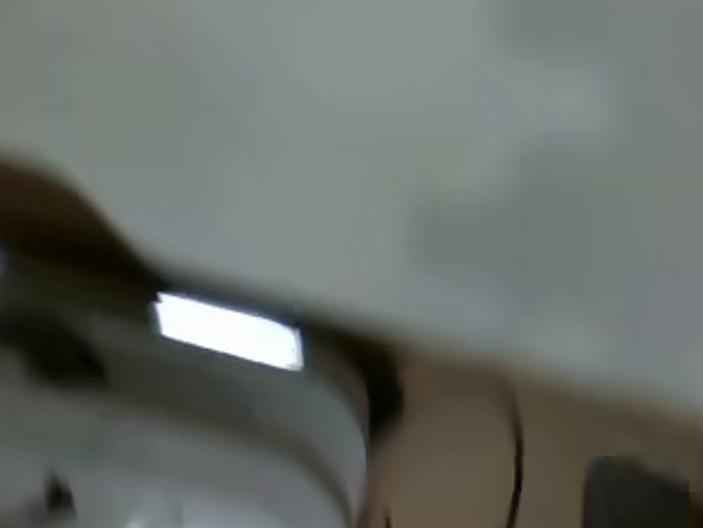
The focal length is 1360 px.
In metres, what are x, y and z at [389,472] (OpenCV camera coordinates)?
(0.040, 0.218, 1.447)

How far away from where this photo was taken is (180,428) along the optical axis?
841mm

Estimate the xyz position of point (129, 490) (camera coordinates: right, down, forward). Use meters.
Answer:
(-0.133, 0.135, 0.822)

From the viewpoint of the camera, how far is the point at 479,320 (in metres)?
0.49

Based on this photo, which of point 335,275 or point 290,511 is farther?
point 290,511

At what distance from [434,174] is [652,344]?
0.10m

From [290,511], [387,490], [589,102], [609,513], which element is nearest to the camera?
[609,513]

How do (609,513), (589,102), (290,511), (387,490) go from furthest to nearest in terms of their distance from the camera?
1. (387,490)
2. (290,511)
3. (589,102)
4. (609,513)

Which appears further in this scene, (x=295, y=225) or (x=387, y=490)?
(x=387, y=490)

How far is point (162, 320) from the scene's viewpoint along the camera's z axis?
1021 millimetres

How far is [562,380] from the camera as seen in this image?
0.49 m

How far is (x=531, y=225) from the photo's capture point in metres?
0.48

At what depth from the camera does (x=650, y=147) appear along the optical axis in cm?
47.2

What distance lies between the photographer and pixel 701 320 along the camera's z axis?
48.4 centimetres

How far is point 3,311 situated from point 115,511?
229 millimetres

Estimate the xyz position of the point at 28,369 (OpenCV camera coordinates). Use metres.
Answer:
(-0.206, 0.067, 0.875)

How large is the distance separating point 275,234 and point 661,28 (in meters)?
0.15

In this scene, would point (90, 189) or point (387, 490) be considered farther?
point (387, 490)

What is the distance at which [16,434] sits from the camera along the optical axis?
0.81 meters

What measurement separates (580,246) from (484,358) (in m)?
0.05

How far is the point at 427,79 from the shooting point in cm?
47.2

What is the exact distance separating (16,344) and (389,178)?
0.51m

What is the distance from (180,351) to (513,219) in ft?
1.76
